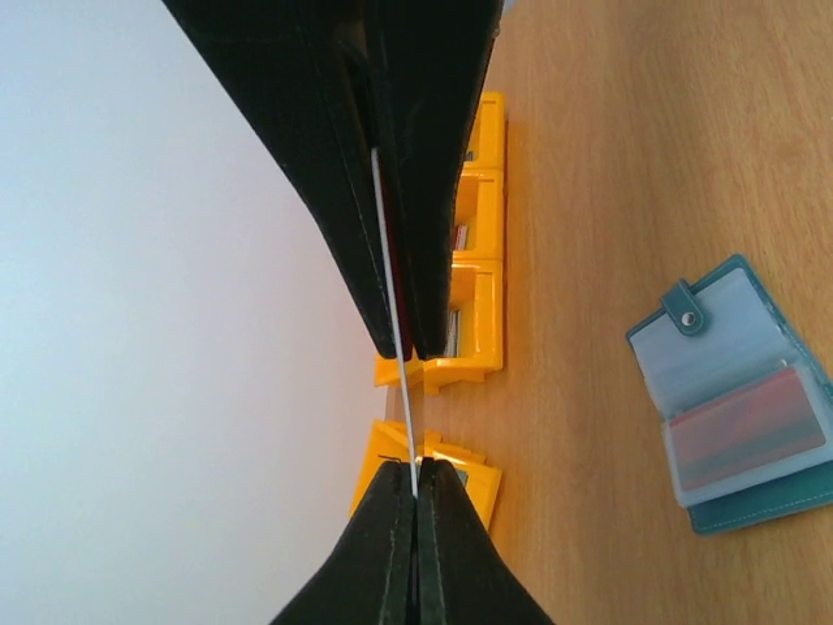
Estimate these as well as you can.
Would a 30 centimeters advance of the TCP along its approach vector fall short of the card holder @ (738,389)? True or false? False.
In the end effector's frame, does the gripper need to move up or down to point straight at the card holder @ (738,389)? down
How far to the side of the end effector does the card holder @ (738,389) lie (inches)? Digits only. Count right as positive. +7.9
